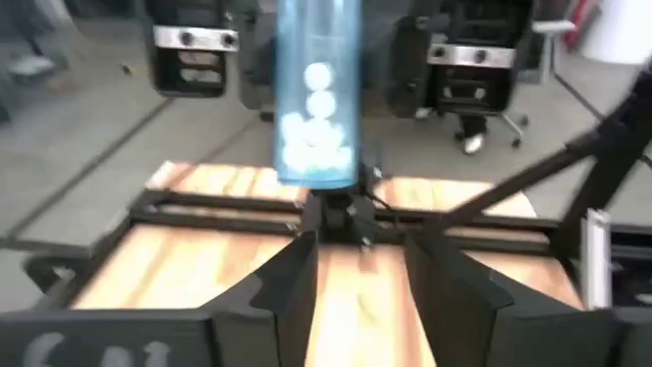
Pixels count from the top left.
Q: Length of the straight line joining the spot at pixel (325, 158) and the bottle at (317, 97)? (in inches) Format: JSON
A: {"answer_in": 0.6}
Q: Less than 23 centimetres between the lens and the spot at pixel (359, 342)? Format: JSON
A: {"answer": false}
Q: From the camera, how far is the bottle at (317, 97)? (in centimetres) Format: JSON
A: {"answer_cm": 7.8}
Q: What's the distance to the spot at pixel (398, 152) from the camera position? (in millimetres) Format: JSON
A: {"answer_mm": 2312}
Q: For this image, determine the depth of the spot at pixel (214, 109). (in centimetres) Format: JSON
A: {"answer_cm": 289.6}
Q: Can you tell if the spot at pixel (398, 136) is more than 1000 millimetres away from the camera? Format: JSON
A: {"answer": true}
